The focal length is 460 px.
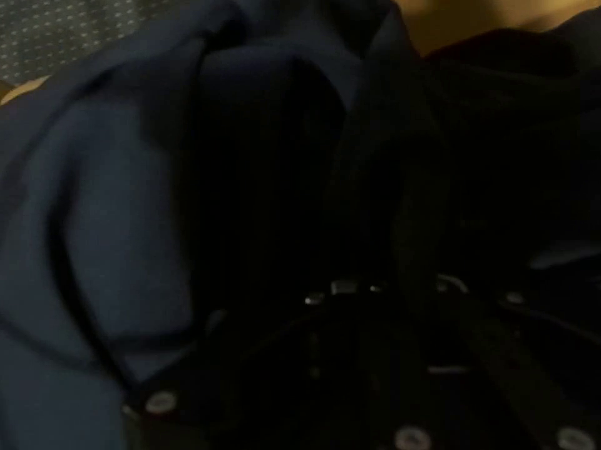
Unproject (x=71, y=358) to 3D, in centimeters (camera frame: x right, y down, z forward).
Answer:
(-7.4, 4.3, 14.8)

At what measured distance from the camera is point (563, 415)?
73mm

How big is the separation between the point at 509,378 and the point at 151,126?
125 mm

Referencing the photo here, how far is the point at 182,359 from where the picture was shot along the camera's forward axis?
0.322 feet

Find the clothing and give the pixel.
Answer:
(112,218)

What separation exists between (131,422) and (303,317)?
0.046 meters

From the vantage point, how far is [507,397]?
0.080 m

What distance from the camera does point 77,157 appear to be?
0.154m

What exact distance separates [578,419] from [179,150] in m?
0.125

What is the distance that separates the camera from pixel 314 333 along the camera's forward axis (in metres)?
0.114

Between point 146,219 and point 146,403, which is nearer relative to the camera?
point 146,403

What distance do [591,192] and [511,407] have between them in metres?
0.101

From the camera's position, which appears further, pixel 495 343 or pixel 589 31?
pixel 589 31

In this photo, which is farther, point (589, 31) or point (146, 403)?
point (589, 31)

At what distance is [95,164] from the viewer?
0.503ft

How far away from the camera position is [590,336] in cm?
10.4

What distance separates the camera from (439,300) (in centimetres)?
11.8

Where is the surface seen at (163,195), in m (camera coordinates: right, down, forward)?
(-0.043, -0.009, 0.146)
